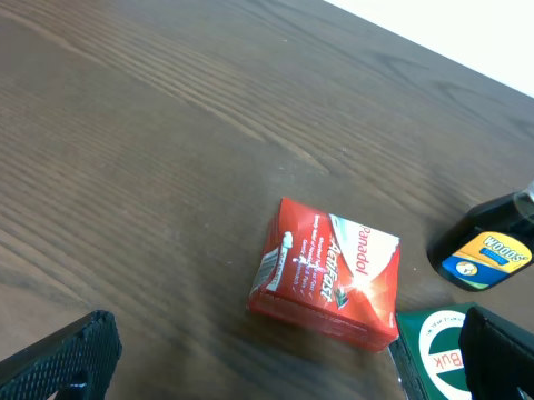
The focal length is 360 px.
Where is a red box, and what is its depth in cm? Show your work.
Location: (326, 276)
Edge pixels: (316, 329), (352, 222)
Size in the image = sqrt((352 - 316)**2 + (329 - 222)**2) = 113 px
True size ~ 7.2 cm
Distance from the camera = focal length * true size / size in the image = 360 * 7.2 / 113 = 22.9 cm
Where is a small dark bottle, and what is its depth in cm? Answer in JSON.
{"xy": [494, 243], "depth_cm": 23.5}
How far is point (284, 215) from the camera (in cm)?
23.2
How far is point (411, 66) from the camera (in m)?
0.487
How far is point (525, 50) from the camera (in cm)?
50.2
